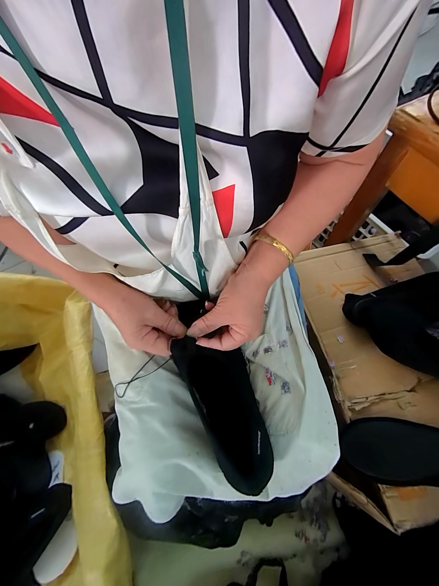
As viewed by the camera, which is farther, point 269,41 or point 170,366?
point 170,366

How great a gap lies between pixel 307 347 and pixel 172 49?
1.147 ft

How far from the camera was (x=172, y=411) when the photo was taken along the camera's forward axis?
13.15 inches

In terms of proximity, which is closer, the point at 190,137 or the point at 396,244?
the point at 190,137

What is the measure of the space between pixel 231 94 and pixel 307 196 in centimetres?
17.4

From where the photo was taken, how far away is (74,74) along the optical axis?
0.131 m

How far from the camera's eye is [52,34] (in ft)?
0.389

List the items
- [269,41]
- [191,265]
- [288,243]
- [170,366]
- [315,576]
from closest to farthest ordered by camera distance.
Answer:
[269,41]
[191,265]
[288,243]
[170,366]
[315,576]

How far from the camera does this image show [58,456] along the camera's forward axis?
638 mm

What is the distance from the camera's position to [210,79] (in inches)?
5.45

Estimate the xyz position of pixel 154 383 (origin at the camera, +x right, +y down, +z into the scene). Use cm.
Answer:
(-9.3, 12.9, 34.2)

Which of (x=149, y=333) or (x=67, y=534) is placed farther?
(x=67, y=534)

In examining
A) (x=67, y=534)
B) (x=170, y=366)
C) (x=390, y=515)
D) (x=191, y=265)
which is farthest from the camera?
(x=67, y=534)

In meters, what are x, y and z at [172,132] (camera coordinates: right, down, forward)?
(-0.030, -0.105, 0.156)

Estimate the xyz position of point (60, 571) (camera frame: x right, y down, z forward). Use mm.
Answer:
(-318, 555, 478)

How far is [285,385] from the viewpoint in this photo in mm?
334

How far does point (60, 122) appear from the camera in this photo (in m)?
0.148

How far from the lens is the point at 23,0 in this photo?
0.110 metres

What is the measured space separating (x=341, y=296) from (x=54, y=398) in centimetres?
79.7

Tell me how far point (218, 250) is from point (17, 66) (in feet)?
0.618

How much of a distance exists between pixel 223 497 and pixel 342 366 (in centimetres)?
33.4

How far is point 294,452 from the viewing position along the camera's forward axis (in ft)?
1.012

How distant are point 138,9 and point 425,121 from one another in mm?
463
